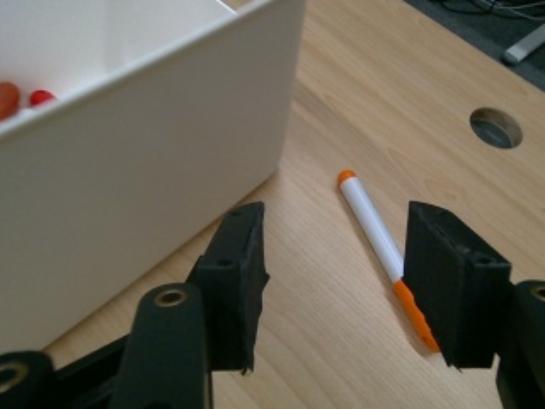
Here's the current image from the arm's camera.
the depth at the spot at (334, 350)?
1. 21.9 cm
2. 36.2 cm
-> 1. 21.9 cm
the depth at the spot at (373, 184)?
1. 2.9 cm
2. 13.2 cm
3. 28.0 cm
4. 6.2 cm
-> 3. 28.0 cm
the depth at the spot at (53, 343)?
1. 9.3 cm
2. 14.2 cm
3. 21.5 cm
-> 3. 21.5 cm
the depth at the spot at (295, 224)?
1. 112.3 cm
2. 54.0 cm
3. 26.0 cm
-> 3. 26.0 cm
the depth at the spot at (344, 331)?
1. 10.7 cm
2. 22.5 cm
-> 2. 22.5 cm
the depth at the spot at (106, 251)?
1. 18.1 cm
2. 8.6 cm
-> 1. 18.1 cm
